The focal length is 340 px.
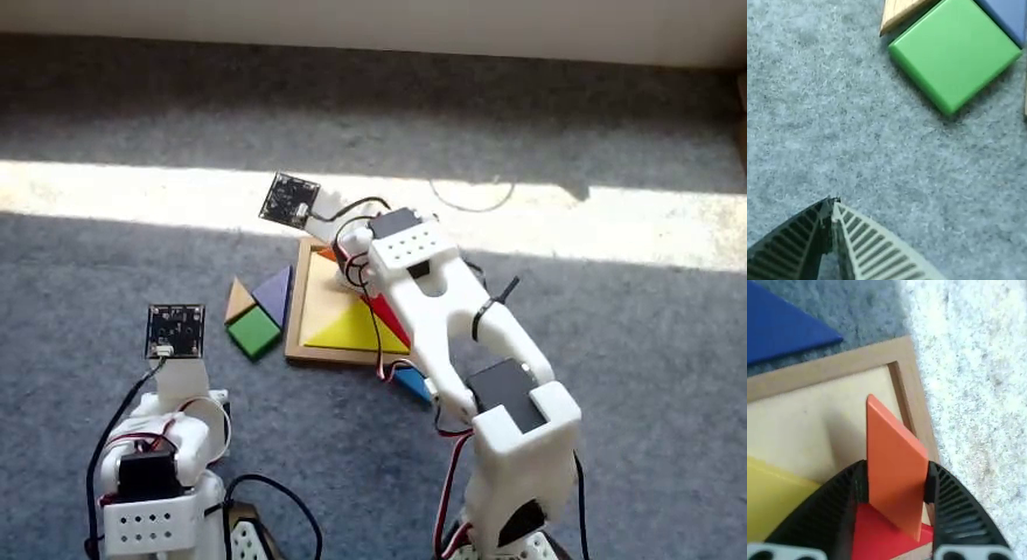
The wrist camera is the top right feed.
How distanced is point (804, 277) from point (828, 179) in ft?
0.154

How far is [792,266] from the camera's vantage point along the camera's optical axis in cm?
8.9

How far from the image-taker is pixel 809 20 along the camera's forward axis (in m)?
0.140

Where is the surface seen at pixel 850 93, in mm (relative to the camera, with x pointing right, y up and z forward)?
(-15, 18, 137)

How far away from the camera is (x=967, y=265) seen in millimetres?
131

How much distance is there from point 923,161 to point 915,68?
3.5 centimetres

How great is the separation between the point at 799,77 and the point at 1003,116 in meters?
0.081

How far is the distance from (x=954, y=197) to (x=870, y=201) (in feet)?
0.105

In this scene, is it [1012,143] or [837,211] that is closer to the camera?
[837,211]

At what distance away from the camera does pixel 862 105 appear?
0.448ft

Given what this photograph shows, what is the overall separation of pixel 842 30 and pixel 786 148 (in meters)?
0.053

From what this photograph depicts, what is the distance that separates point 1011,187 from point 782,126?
0.091 m

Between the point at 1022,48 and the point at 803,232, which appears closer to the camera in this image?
the point at 803,232

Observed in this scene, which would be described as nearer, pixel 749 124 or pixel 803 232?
pixel 803 232

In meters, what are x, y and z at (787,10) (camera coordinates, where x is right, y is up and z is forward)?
(-0.041, 0.053, 0.140)

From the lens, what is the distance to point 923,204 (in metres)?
0.133

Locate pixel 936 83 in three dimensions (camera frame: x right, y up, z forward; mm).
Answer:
(18, 21, 130)

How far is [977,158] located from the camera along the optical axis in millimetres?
136

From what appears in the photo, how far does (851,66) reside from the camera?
138 millimetres

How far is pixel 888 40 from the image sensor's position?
141 mm

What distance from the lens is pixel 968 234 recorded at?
132 mm
